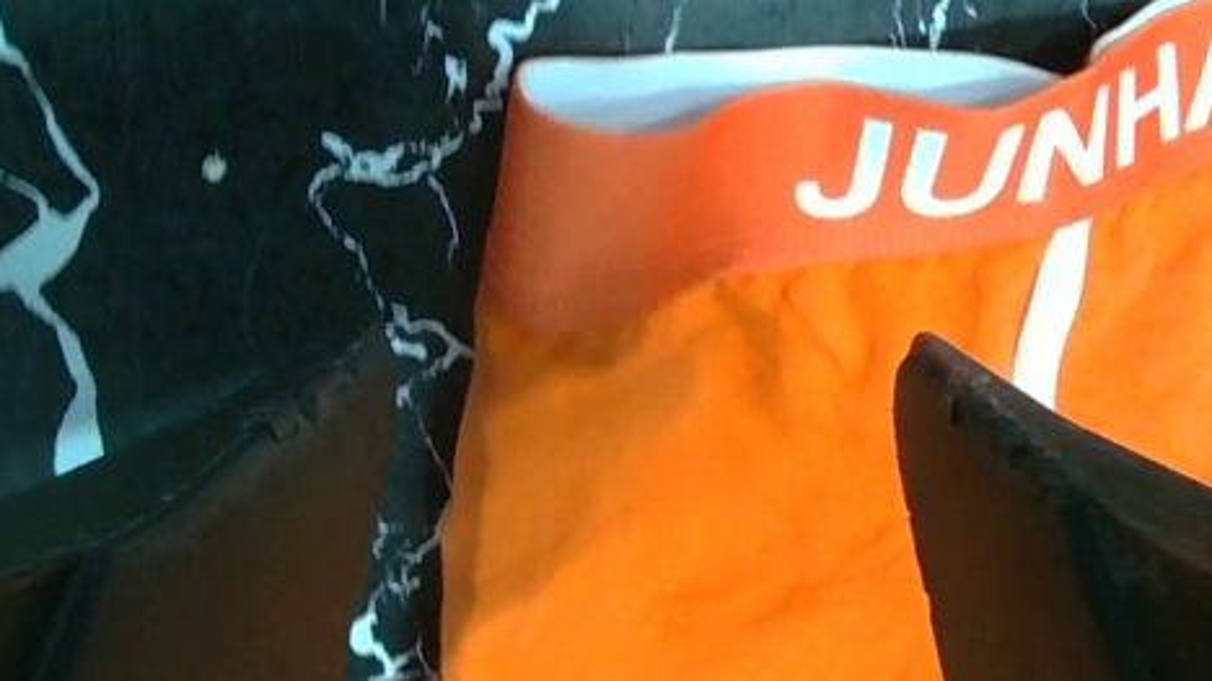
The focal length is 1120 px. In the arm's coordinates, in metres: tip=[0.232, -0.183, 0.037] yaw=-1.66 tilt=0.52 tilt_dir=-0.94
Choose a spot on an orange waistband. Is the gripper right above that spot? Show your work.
Orange waistband: at (819, 169)
Spot straight below the gripper: (614, 312)
Error right in the image ≈ 0.033 m
Error up in the image ≈ 0.015 m
Image right, in the arm's axes = (cos(yaw), sin(yaw)) = (cos(-1.66), sin(-1.66)) = (-0.089, -0.996)
Image up, in the arm's axes = (-sin(yaw), cos(yaw)) = (0.996, -0.089)
Move = error right × image right + error up × image up = 0.033 × (-0.089, -0.996) + 0.015 × (0.996, -0.089) = (0.012, -0.034) m
Goal = tip + move = (0.232, -0.183) + (0.012, -0.034) = (0.244, -0.217) m
Length of the move = √(0.012² + (-0.034)²) = 0.036 m
Lined up (within 0.02 m)? 0.036 ≥ 0.02, so no
